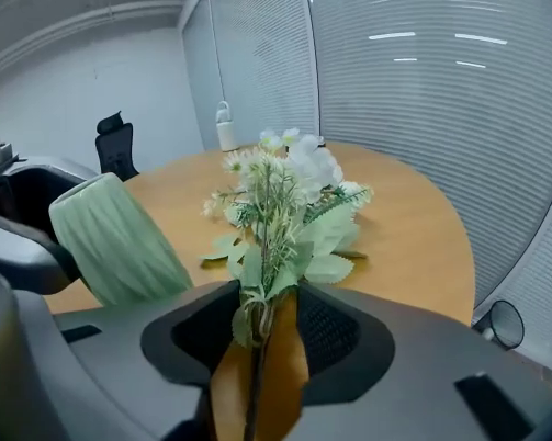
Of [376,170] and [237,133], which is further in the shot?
[237,133]

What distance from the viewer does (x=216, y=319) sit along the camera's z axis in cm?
8.0

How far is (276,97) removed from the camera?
87.7 cm

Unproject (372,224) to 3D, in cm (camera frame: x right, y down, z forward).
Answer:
(13.0, 0.7, 20.7)

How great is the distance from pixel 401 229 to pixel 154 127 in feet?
9.41

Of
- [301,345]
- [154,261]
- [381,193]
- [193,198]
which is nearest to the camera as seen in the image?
[154,261]

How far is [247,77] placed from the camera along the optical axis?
3.130 feet

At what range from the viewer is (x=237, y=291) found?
0.10m

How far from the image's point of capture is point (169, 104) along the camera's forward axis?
1.80 meters

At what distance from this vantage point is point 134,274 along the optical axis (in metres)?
0.07

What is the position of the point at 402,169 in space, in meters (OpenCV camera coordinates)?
(0.320, -0.121, 0.351)

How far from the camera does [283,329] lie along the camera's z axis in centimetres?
11.8

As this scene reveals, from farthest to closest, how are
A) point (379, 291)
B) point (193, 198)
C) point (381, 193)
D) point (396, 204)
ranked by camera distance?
point (193, 198) > point (381, 193) > point (396, 204) > point (379, 291)

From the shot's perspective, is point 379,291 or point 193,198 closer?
point 379,291

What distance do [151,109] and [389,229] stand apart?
2893mm

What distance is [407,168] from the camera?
1.164 feet

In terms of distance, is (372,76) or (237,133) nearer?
(372,76)

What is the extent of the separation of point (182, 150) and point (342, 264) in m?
2.82

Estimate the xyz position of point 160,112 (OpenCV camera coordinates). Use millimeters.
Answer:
(-1668, -1532, 1784)

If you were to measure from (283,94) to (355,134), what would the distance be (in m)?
0.50

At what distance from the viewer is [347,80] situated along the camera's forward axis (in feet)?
1.79

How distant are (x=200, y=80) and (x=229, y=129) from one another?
5.673 feet

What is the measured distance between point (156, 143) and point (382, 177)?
2.79 m
